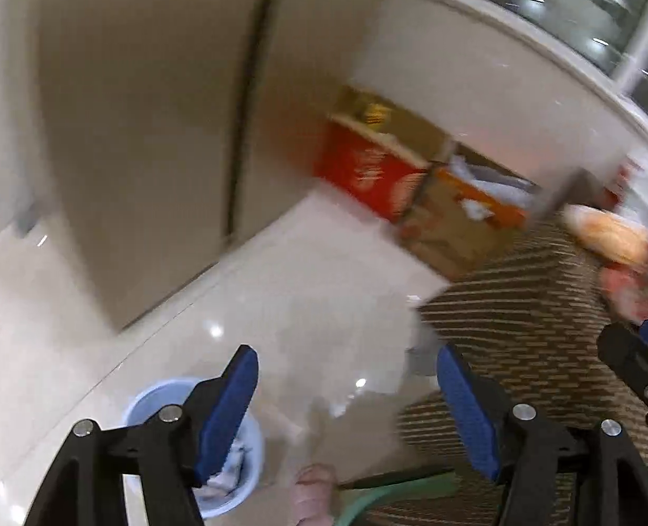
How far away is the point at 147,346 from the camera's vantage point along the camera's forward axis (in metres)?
0.738

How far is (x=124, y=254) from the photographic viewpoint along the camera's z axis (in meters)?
0.602

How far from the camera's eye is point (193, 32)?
15.87 inches

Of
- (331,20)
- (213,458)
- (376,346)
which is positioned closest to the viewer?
(213,458)

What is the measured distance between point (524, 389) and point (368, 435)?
64.6cm

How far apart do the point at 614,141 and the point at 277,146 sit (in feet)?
3.958

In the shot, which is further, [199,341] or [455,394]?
[199,341]

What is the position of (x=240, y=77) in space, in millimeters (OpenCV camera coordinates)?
(-178, -381, 577)

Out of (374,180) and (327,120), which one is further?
(374,180)

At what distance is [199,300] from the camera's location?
0.874 meters

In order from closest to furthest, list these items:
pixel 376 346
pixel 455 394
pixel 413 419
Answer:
pixel 455 394, pixel 413 419, pixel 376 346

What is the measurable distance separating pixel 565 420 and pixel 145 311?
0.901 m

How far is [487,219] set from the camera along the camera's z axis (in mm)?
988

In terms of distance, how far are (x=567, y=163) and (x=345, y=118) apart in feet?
2.933

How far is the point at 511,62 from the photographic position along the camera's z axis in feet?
2.862

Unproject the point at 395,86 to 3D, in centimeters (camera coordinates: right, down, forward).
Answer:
(28.7, -74.5, 119.9)

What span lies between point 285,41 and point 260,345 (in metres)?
0.754

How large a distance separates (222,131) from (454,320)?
59.6 cm

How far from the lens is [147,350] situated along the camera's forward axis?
73.2cm

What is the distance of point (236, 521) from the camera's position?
1.730 feet

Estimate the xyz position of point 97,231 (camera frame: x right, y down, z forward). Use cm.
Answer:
(-42.9, -6.0, 50.3)

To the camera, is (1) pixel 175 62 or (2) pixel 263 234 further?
(2) pixel 263 234

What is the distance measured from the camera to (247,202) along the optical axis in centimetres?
91.6
